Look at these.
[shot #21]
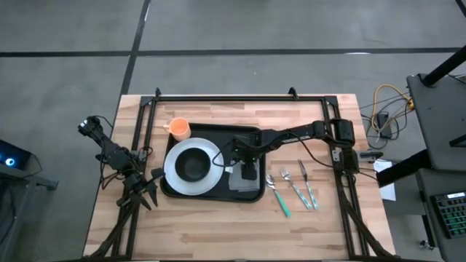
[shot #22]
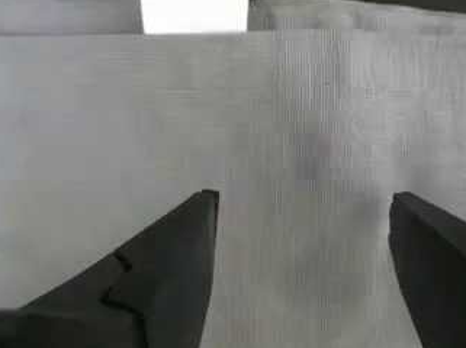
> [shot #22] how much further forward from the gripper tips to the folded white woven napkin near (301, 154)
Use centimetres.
2.1cm.
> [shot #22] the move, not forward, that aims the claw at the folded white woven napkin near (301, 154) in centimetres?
0.2cm left, then 0.7cm up.
